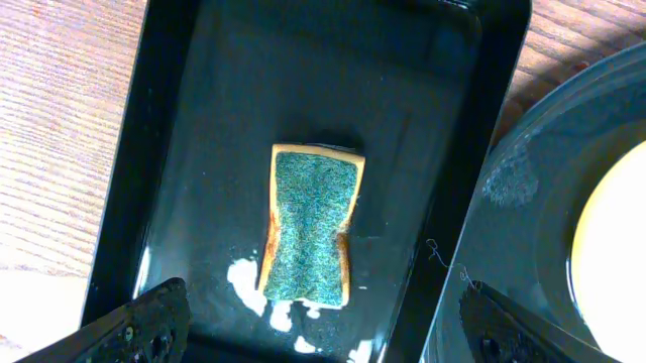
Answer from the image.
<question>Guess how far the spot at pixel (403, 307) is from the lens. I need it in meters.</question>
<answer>The spot at pixel (403, 307) appears at a camera distance of 0.217 m.</answer>
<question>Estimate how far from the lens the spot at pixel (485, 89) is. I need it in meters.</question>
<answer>The spot at pixel (485, 89) is at a depth of 0.189 m.</answer>
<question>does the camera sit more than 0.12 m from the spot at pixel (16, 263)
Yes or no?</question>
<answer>yes</answer>
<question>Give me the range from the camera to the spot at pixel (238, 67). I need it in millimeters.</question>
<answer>The spot at pixel (238, 67) appears at a camera distance of 203 mm.</answer>
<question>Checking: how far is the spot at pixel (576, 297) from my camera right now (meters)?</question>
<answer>Looking through the camera, the spot at pixel (576, 297) is about 0.217 m away.</answer>
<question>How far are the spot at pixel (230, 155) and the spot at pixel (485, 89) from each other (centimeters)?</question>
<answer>Measured point to point, the spot at pixel (230, 155) and the spot at pixel (485, 89) are 15.9 cm apart.</answer>
